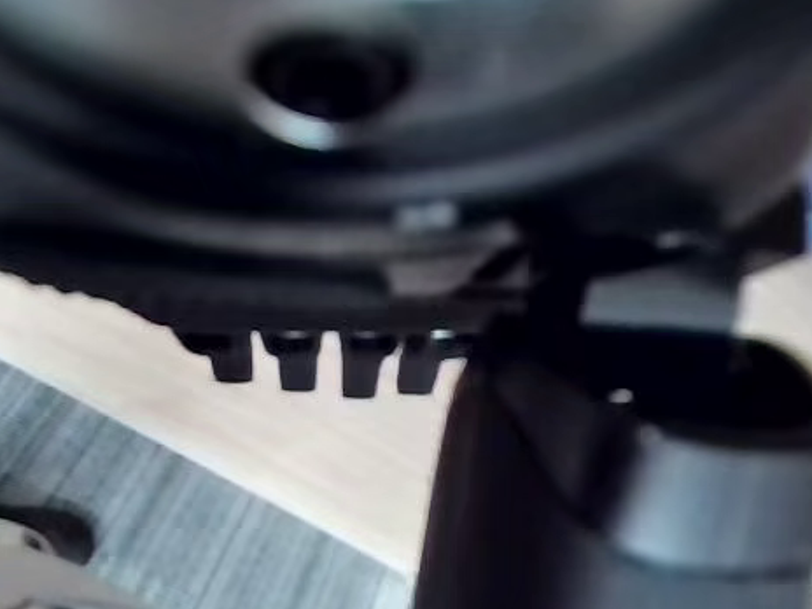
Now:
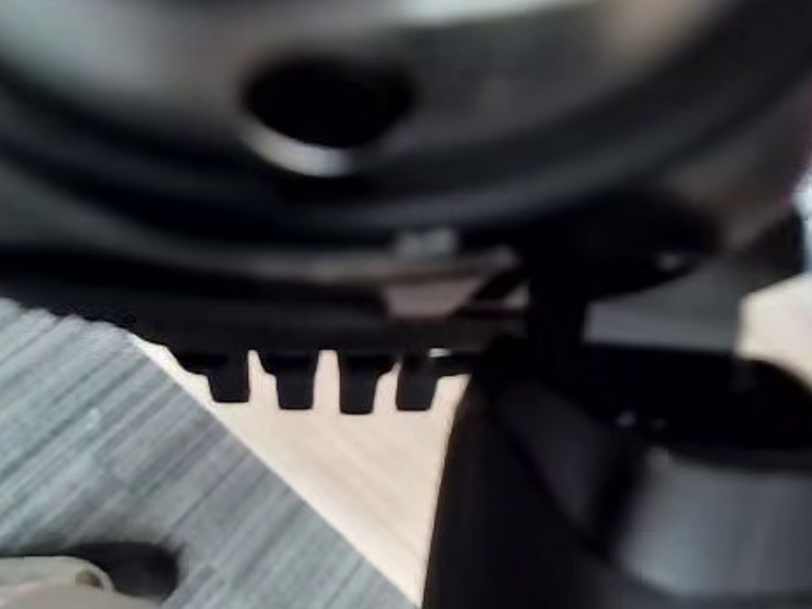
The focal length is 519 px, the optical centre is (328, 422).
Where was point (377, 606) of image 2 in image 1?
[276, 537]
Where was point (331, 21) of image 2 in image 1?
moved
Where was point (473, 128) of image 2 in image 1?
moved
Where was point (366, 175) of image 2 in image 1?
moved
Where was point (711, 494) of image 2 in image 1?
moved
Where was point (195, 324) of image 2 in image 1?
on the gripper
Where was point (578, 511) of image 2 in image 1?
on the gripper
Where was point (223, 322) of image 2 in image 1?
on the gripper
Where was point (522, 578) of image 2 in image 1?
on the gripper
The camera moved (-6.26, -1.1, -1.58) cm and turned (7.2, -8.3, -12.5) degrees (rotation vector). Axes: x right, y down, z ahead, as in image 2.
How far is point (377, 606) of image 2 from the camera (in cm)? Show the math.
Match in image 1: (276, 537)
Lens distortion: small
With the camera's turn undone = (276, 537) rotated by (-7.2, 8.3, 12.5) degrees = (319, 600)
Shift in x = 319 - 377 = -58 px
Pixels from centre = 319 - 328 = -9 px
Depth = (focal length * move right - pixels from centre * move ahead) / shift = (519 * (-6.26) - (-9) * (-1.58)) / (-58) = (-3248.94 - 14.22) / (-58) = -3263.16 / (-58) = 56.3 cm
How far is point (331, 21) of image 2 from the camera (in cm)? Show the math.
Match in image 1: it moved, so can't triangulate
Depth: about 4.2 cm
